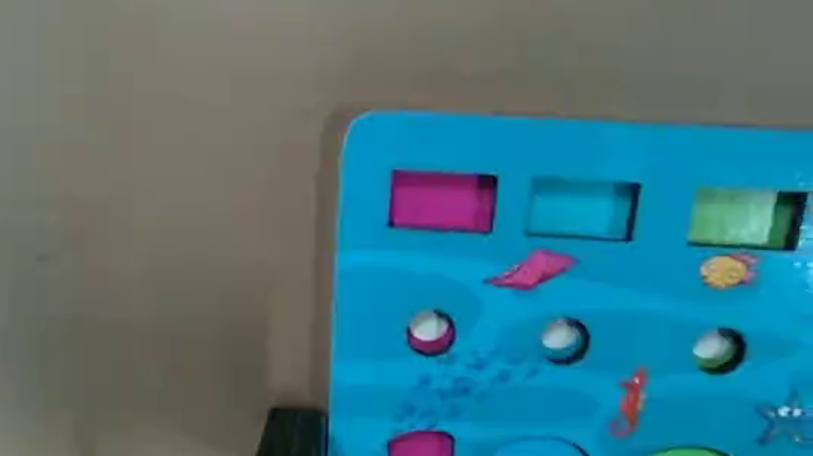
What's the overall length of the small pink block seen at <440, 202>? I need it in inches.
That's around 0.9 inches.
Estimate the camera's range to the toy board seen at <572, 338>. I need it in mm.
The toy board seen at <572, 338> sits about 144 millimetres away.
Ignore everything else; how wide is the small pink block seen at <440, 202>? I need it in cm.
I'd put it at 1.3 centimetres.
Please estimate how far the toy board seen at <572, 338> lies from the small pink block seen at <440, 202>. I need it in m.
0.048 metres or so.
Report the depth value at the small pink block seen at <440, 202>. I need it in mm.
Around 137 millimetres.
